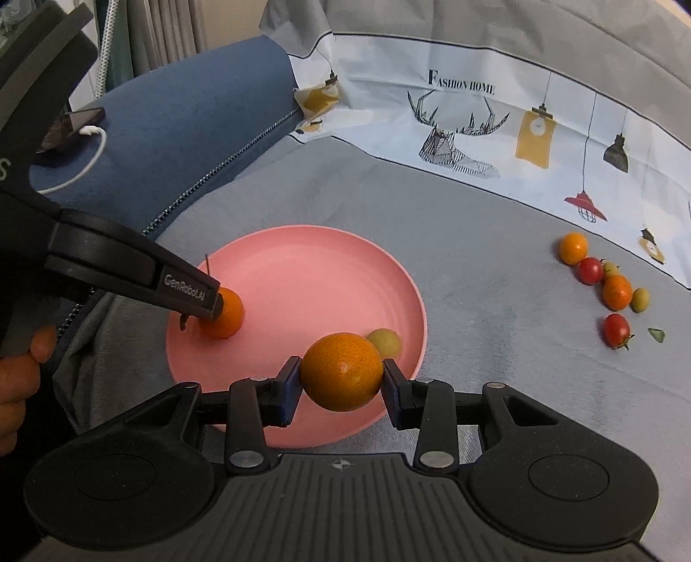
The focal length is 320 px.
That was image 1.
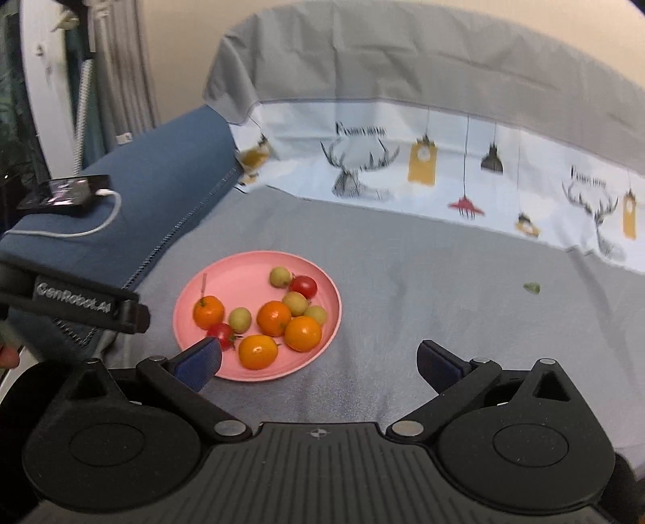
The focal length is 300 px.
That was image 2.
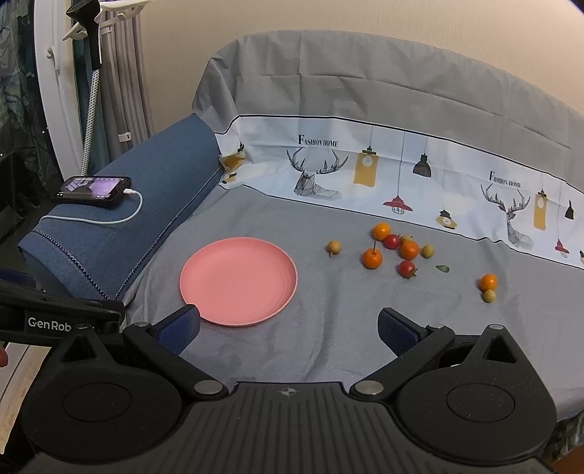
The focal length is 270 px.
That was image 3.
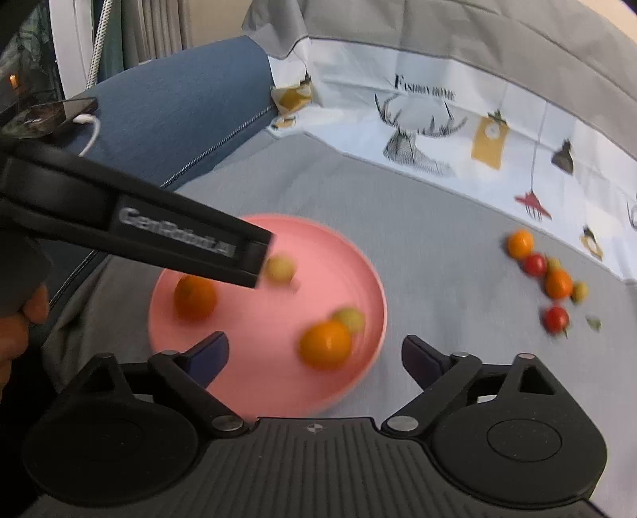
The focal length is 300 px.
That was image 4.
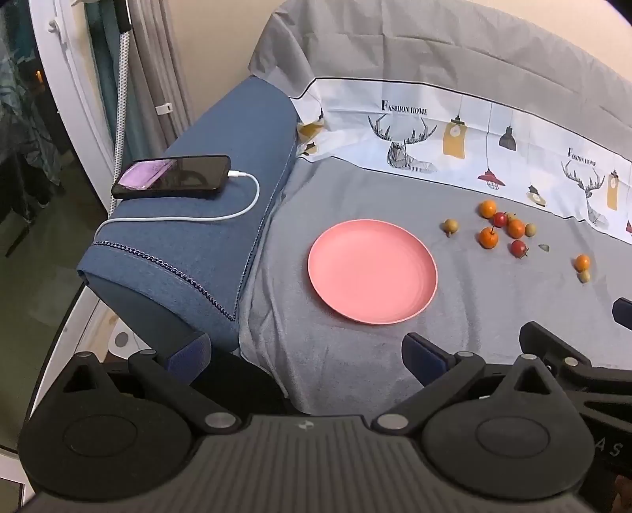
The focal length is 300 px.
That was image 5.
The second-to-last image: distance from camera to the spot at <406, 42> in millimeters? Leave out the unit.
417
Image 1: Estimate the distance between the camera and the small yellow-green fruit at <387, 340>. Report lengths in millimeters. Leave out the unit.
226
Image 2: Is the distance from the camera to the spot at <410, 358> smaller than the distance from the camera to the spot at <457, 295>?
Yep
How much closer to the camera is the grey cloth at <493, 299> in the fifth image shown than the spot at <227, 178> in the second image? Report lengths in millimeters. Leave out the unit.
187
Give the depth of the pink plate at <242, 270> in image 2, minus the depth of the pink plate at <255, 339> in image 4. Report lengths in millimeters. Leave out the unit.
171
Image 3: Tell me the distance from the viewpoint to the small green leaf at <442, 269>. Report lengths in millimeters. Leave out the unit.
505
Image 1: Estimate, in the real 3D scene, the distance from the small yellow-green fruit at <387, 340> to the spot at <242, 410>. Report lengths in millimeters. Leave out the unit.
160
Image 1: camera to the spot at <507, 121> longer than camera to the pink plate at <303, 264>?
Yep
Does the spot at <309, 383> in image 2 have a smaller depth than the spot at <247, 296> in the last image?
Yep
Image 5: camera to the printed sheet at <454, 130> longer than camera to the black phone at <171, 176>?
Yep
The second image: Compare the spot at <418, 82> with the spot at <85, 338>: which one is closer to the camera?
spot at <85, 338>
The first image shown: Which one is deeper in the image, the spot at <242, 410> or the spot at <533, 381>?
spot at <533, 381>
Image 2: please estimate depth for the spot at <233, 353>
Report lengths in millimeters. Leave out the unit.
319
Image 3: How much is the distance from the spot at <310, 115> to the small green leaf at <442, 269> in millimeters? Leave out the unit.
534
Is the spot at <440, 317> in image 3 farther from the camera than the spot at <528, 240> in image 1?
Yep
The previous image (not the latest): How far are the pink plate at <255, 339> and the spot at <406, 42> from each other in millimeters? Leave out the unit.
553
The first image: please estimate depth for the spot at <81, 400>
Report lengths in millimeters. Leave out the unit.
188
